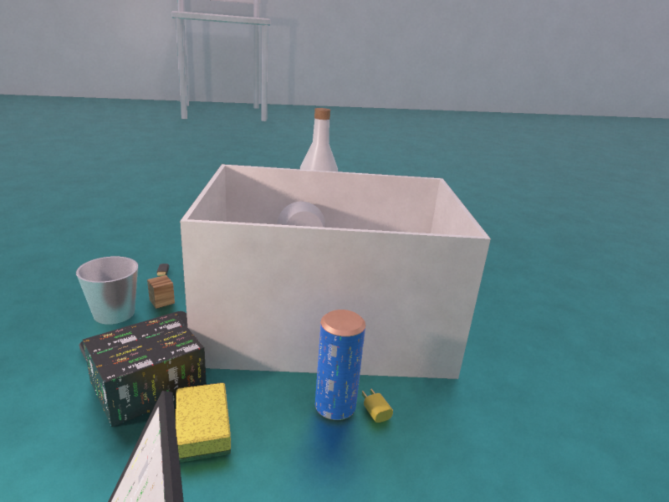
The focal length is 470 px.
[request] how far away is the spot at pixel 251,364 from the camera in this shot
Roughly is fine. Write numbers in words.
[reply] sixty-six centimetres
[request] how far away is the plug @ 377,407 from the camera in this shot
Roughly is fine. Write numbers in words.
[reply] fifty-nine centimetres
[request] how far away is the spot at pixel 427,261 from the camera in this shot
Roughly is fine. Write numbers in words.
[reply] sixty centimetres
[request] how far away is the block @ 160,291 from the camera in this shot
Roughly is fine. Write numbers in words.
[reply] seventy-eight centimetres
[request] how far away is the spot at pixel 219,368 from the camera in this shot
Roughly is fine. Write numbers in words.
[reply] sixty-seven centimetres
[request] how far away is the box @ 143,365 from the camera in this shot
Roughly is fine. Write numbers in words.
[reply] fifty-six centimetres
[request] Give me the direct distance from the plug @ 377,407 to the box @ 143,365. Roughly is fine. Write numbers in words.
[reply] twenty-nine centimetres
